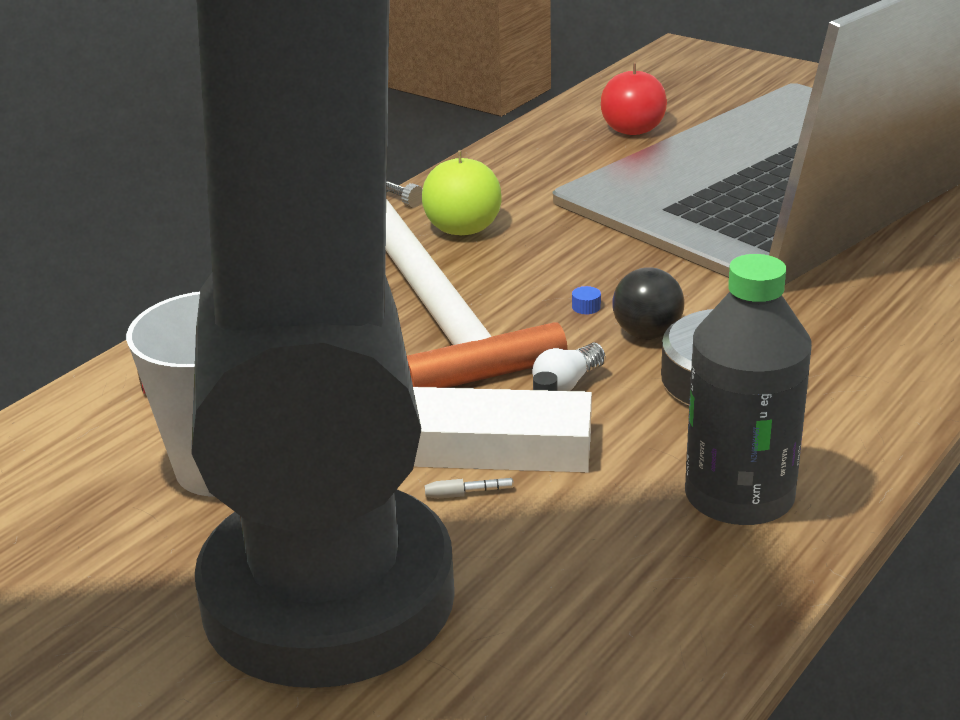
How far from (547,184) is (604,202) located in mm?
78

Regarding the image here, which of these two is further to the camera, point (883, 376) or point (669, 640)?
point (883, 376)

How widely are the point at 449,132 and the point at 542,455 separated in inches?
86.66

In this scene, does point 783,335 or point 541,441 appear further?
point 541,441

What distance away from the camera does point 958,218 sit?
44.39 inches

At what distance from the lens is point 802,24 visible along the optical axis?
3485mm

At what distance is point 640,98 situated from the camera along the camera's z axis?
1.255m

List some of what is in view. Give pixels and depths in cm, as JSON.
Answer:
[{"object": "bolt", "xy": [407, 193], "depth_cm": 116.7}, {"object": "cap", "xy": [586, 300], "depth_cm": 101.3}]

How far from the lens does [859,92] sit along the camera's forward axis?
0.963 metres

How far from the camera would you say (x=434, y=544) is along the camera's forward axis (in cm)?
75.0

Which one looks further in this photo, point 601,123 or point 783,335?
point 601,123

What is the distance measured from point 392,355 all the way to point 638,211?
52.6cm

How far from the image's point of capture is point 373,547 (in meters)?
0.712

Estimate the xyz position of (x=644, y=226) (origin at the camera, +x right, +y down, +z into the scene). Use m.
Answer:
(0.130, -0.105, 1.108)

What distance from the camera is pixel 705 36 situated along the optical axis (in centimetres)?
343.5

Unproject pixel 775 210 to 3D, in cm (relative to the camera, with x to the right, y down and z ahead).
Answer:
(23.6, -12.0, 112.2)

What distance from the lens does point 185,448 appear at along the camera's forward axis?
82.8 cm

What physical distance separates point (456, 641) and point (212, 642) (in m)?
0.127
